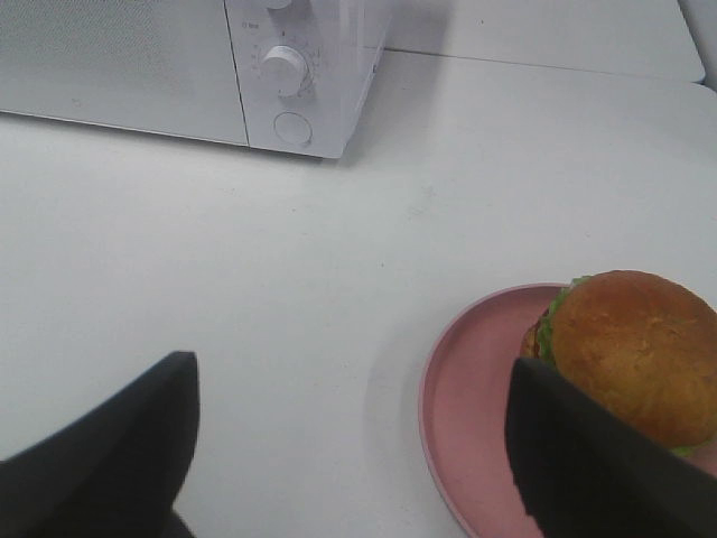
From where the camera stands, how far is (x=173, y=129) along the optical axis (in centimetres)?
54.9

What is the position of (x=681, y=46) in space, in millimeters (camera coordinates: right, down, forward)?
(393, -246, 689)

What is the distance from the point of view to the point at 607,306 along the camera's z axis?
299 millimetres

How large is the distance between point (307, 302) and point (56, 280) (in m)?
0.21

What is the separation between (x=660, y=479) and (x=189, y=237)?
0.45 m

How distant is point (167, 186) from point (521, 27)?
0.49 meters

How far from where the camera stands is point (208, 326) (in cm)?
42.2

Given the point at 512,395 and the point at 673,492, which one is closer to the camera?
the point at 673,492

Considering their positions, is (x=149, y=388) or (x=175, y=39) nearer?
(x=149, y=388)

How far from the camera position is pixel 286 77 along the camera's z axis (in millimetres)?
459

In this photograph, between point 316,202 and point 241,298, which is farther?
point 316,202

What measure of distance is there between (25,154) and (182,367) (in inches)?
22.24

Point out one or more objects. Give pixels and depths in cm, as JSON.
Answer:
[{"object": "burger", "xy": [633, 349], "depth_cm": 28.0}, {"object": "pink plate", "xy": [476, 416], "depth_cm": 36.7}]

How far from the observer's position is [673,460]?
8.3cm

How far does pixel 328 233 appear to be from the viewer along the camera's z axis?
0.49m

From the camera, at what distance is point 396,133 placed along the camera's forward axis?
58.0 cm

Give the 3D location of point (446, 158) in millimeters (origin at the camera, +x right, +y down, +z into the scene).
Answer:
(86, -89, 553)

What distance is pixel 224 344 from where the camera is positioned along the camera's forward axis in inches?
16.21
